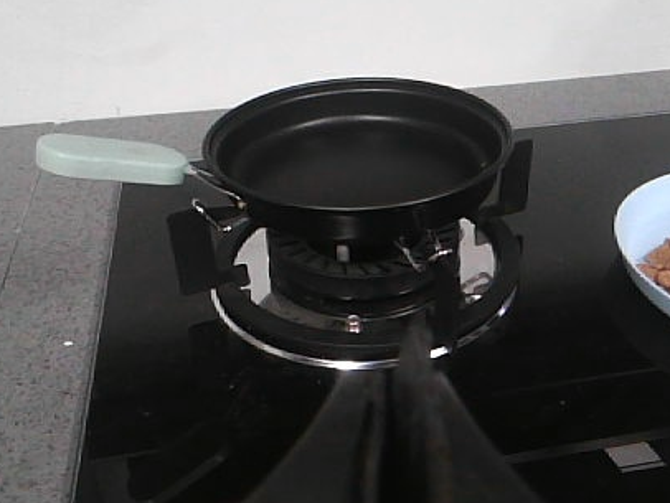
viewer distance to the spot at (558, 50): 71.2 cm
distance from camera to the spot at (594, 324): 42.5 cm
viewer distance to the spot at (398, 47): 69.0 cm
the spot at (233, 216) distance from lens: 42.7 cm
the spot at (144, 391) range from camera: 40.3 cm
